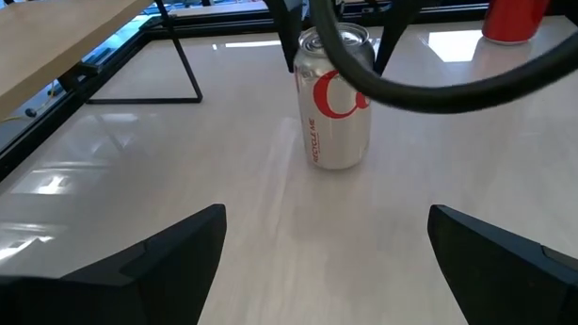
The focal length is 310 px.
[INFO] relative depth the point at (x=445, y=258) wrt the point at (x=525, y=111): -9.2 in.
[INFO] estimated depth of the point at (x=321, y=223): 10.4 in.
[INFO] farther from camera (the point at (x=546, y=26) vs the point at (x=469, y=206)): The point at (x=546, y=26).
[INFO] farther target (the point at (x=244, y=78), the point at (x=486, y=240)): The point at (x=244, y=78).
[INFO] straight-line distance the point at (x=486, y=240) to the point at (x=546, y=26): 21.1 in.
